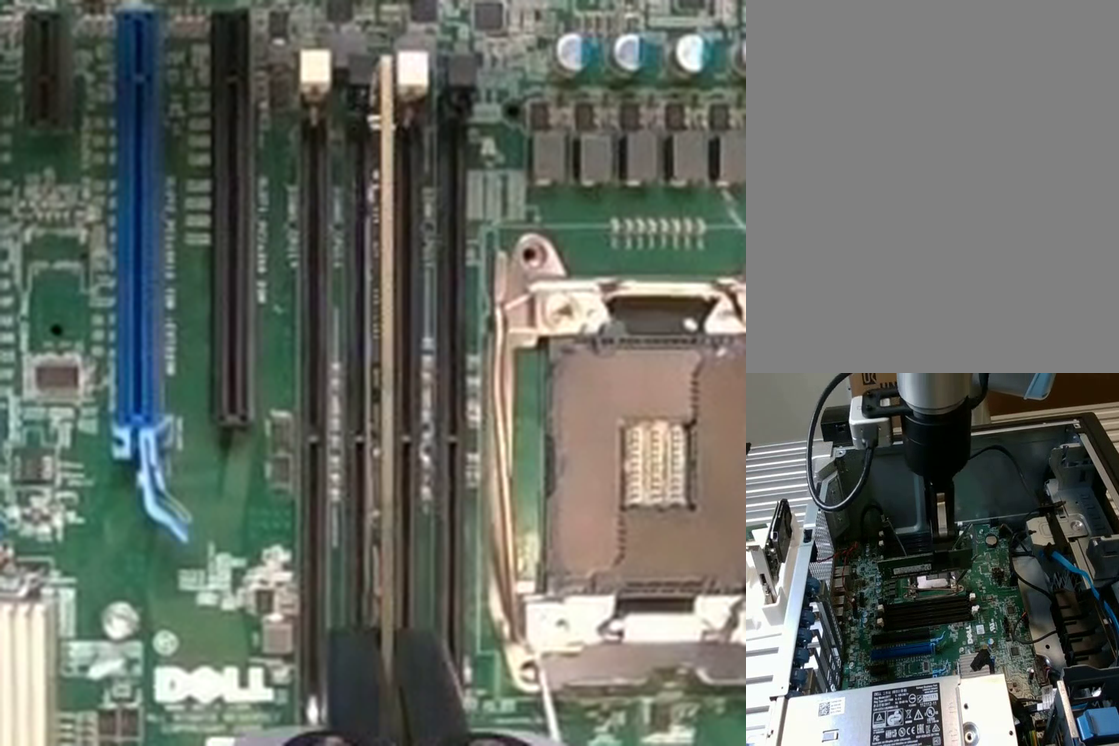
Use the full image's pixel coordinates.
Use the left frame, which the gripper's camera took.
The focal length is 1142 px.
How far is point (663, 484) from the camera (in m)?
0.259
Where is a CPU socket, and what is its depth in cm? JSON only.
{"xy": [652, 458], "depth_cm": 25.9}
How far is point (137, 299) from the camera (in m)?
0.250
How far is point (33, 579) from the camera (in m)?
0.257
